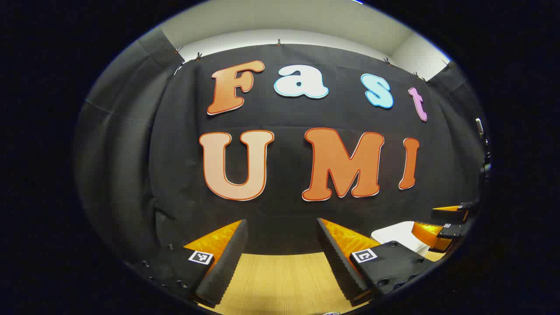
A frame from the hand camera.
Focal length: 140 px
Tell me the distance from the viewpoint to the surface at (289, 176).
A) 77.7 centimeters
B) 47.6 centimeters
B) 47.6 centimeters
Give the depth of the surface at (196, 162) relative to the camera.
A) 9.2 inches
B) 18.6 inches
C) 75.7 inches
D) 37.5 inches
B) 18.6 inches
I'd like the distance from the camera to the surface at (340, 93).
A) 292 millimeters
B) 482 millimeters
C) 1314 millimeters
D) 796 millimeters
B) 482 millimeters
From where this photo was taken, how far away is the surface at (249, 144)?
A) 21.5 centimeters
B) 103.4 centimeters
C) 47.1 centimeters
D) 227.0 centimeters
C) 47.1 centimeters
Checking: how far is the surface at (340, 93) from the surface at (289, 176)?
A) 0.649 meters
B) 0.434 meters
B) 0.434 meters
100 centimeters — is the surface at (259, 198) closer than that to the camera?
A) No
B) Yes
B) Yes
